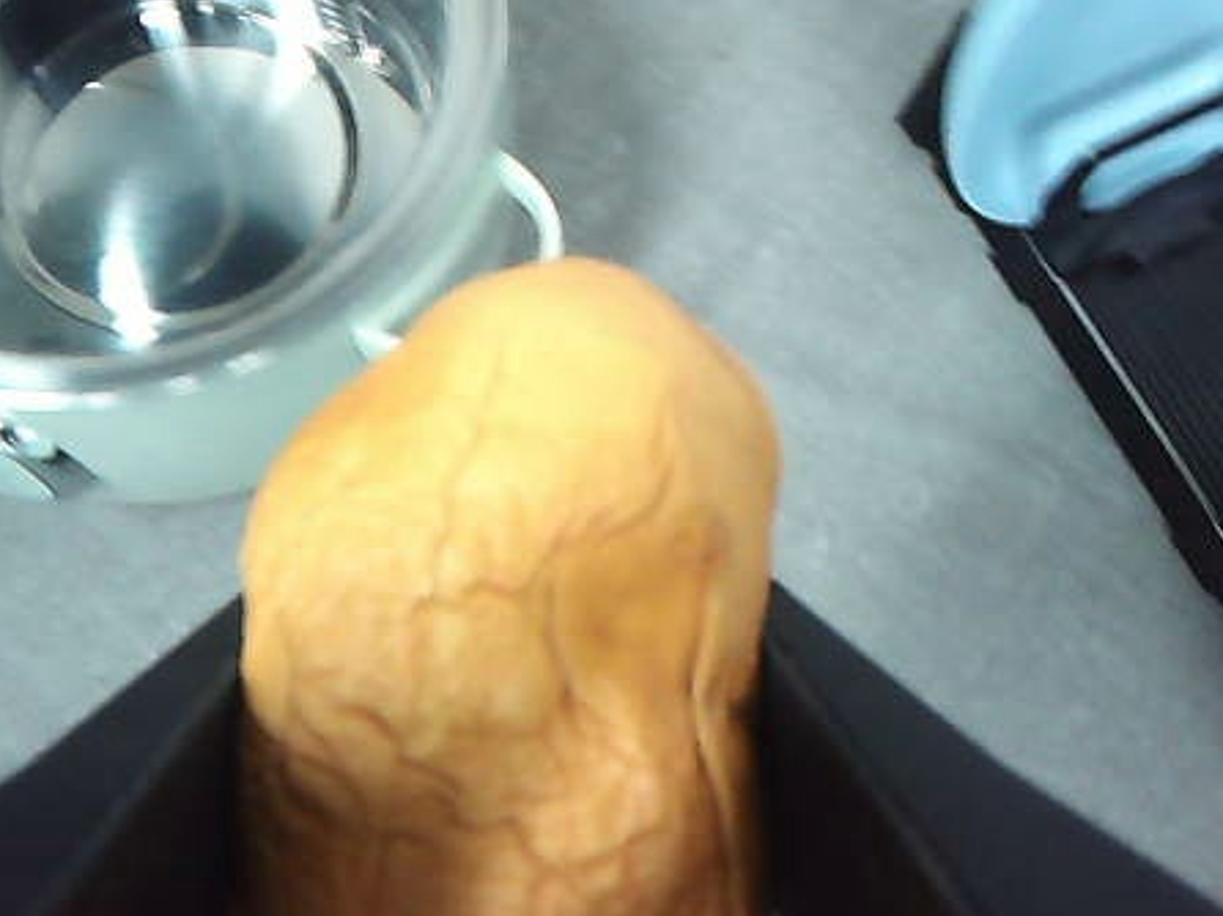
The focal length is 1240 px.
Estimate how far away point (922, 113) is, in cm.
48.9
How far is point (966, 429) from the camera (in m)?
0.466
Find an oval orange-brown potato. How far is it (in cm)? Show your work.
Position in the image: (511, 536)
Endpoints: (248, 621), (761, 627)
Apparent size = √((761 − 248)² + (627 − 621)²) = 513 px
Physical size ≈ 4.1 cm
Distance from the camera = focal length × physical size / apparent size = 1240 × 4.1 / 513 = 9.9 cm
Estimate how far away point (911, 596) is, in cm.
44.6
